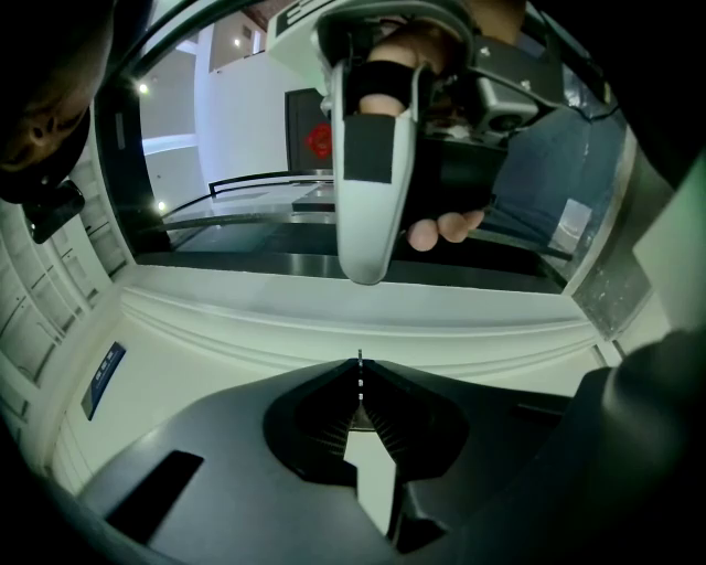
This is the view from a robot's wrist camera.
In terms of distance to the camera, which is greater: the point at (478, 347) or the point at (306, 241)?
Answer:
The point at (306, 241) is the more distant one.
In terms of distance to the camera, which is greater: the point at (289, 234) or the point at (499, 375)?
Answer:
The point at (289, 234) is the more distant one.
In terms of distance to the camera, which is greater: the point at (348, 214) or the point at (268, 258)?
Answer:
The point at (268, 258) is the more distant one.
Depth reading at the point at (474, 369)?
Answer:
That's 28.8cm.
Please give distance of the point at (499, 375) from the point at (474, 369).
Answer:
approx 7.4cm
